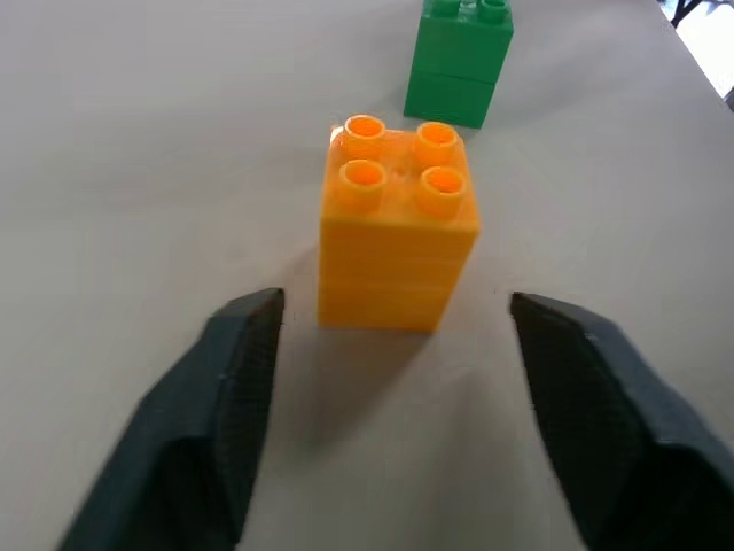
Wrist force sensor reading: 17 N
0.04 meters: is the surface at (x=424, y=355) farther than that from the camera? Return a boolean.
true
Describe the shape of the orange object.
It is a boxy block with four round, hollow studs on top.
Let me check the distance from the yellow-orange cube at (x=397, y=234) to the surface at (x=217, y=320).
0.037 meters
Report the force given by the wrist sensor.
The wrist force sensor reads 17 N.
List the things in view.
An orange toy block, a green toy block, a pale tabletop and two dark gripper fingers are in view.
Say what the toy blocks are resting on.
The toy blocks are resting on a pale tabletop.
